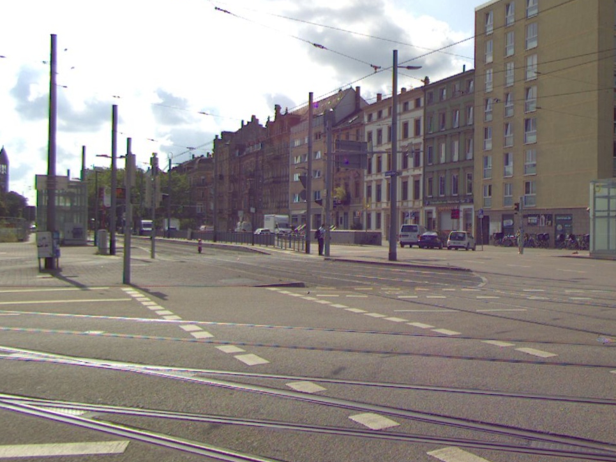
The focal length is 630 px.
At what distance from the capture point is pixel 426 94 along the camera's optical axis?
230 ft

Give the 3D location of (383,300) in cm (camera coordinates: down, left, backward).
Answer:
(139, -160, -1306)

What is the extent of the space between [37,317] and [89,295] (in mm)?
3133

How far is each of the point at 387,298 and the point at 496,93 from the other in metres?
50.5

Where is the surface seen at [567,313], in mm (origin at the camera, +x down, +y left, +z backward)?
(1430, -4671, -10859)

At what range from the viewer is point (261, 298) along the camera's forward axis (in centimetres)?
1321

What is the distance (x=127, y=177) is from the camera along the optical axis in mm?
33305

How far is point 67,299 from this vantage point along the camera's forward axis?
1283cm

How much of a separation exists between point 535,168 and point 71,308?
49661mm

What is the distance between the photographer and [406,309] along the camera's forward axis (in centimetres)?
1161

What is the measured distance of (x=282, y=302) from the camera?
41.5ft

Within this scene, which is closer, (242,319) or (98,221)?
(242,319)

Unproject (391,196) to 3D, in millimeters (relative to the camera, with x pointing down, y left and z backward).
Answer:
(-4082, -10502, -77148)

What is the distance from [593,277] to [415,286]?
7.35 metres

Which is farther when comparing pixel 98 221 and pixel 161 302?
pixel 98 221

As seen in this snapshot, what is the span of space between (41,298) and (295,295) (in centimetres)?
496

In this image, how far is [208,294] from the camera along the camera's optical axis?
1352 centimetres

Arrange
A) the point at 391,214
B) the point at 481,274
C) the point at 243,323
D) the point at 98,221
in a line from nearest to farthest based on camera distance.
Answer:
the point at 243,323, the point at 481,274, the point at 98,221, the point at 391,214

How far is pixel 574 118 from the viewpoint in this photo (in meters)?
49.8

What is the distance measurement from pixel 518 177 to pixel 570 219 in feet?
23.6

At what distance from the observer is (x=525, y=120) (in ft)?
181

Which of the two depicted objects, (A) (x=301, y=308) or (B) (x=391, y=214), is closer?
(A) (x=301, y=308)

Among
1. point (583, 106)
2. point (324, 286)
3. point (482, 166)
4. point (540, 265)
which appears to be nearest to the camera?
point (324, 286)
